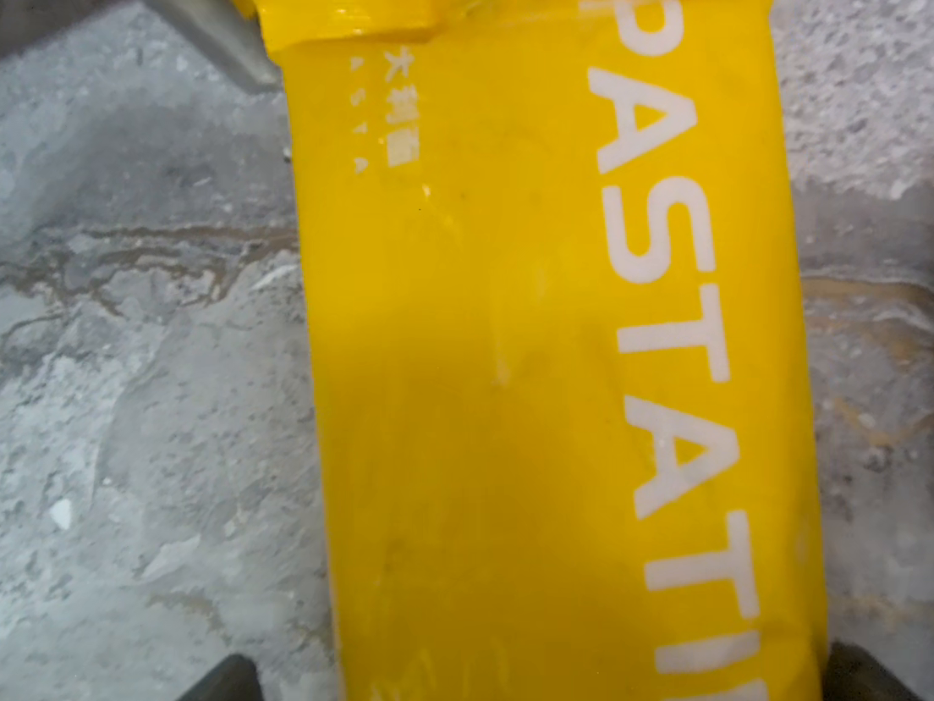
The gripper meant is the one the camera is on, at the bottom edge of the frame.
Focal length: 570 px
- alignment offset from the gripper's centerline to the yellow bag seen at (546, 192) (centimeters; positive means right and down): (+0.3, -7.0)
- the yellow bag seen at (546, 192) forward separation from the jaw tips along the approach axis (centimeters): 2.5
